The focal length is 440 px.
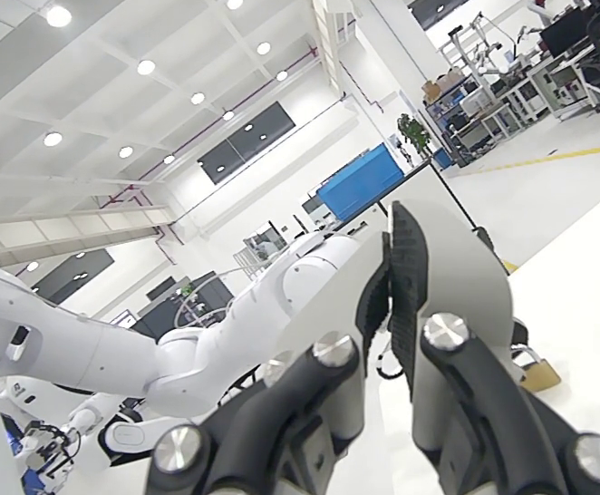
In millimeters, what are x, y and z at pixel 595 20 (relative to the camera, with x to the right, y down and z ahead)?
(2984, -2314, 3788)

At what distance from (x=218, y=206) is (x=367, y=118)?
2.70m

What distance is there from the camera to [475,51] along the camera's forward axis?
21.066 feet

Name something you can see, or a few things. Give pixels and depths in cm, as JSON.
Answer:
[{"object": "lock", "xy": [542, 373], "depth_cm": 46.0}]

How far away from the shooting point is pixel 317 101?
6.89m

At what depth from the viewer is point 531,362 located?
1.540 ft

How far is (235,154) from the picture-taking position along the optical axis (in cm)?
701.8

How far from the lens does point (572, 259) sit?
0.64 metres

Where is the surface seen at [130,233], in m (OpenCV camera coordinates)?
(-2.542, -0.240, 7.065)

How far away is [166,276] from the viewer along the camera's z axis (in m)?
6.95

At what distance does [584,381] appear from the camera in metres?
0.42

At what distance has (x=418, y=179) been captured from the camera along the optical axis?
2.28 metres

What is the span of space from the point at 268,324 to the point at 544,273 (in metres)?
0.47
